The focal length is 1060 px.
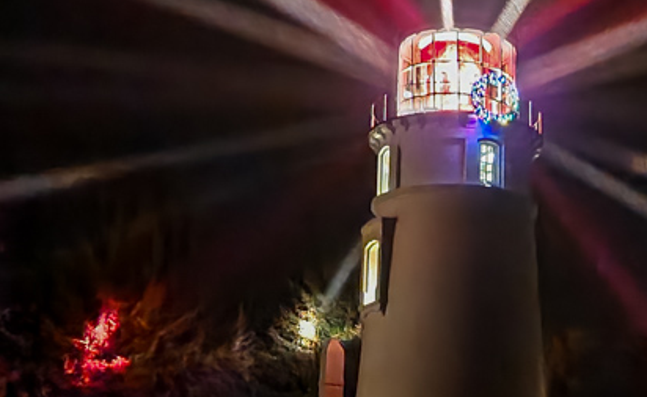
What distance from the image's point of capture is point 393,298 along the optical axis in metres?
21.4

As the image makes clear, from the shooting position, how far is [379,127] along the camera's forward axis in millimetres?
22638

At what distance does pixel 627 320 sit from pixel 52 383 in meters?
26.4

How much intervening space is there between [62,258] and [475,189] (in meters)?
8.70

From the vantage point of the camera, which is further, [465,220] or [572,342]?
[572,342]

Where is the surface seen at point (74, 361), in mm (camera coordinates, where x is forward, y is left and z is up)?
(21784, 4864, -3230)

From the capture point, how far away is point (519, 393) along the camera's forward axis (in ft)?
67.2

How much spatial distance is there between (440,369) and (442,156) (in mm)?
4310

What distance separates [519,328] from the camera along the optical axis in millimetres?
20954

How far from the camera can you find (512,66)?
2244 cm

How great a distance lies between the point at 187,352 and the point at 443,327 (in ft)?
21.8

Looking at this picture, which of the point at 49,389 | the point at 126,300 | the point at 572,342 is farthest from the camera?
the point at 572,342

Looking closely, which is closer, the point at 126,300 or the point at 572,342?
the point at 126,300

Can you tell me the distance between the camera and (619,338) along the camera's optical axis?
39.3 m

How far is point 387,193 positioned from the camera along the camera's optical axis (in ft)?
72.7

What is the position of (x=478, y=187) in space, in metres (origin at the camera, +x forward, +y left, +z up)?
(21.26, -3.13, 0.22)

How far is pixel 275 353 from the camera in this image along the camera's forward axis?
127 ft

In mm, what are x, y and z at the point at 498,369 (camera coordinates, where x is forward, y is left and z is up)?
(20403, -3401, -3330)

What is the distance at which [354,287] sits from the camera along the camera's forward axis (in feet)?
137

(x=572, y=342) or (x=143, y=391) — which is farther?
(x=572, y=342)

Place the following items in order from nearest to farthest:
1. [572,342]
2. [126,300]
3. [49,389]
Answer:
[49,389], [126,300], [572,342]

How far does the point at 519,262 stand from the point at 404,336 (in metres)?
2.81

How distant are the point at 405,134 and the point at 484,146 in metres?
1.66
